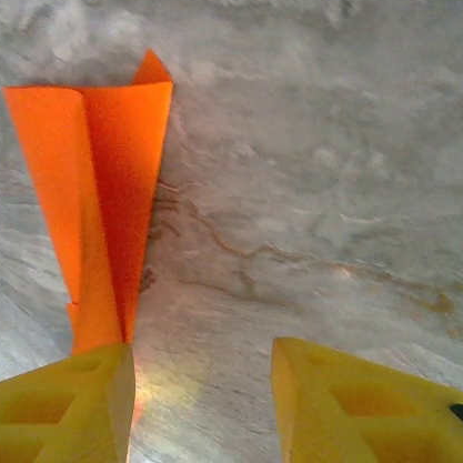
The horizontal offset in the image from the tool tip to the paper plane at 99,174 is three centimetres left.
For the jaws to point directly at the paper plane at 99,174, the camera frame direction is up.
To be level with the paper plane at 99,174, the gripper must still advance six centimetres.
